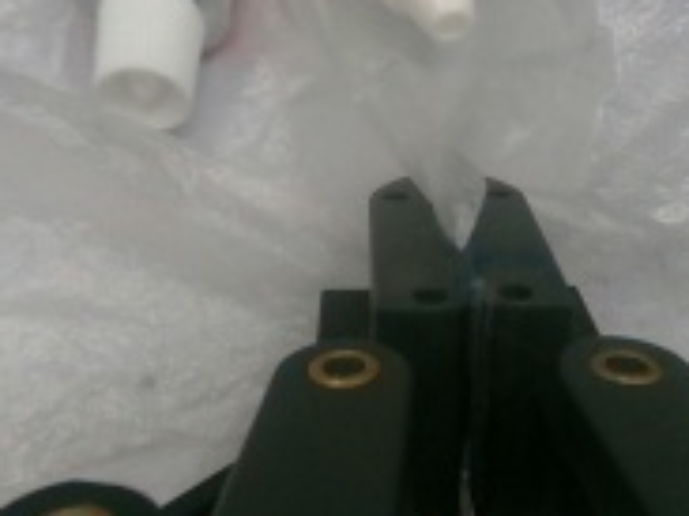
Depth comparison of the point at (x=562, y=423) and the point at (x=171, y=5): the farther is the point at (x=171, y=5).
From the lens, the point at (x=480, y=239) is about 95 millimetres away.
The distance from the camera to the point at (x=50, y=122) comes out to 129 millimetres.
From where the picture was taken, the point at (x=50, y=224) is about 127 millimetres away.
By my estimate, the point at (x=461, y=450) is 85 millimetres from the camera.
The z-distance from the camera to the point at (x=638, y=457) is 64 millimetres.
